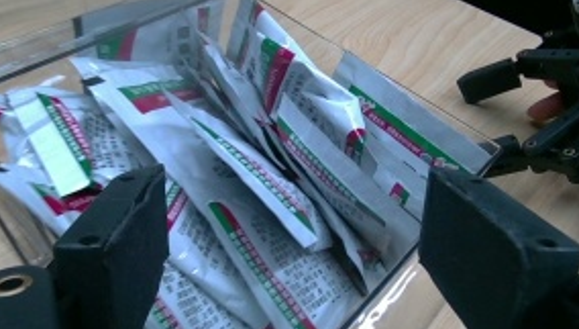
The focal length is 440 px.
1. Which is closer to where the photo was taken from, the spot at pixel 423,17 or the spot at pixel 398,229?
Closer: the spot at pixel 398,229
2. The spot at pixel 204,213 and the spot at pixel 241,278: distance?
Around 25 millimetres, point to point.
3. Estimate the extra distance from the camera to the spot at pixel 272,101 compared with the spot at pixel 56,164.
The spot at pixel 272,101 is farther by 51 millimetres.
4. whats closer to the camera the spot at pixel 204,213 or the spot at pixel 392,1
The spot at pixel 204,213 is the nearer one.
5. Please tell me the depth of the spot at pixel 241,278 as seen from the camera.
The depth is 144 millimetres.
6. How far off is the spot at pixel 423,17 from the spot at pixel 392,1?
Straight line: 37 millimetres.
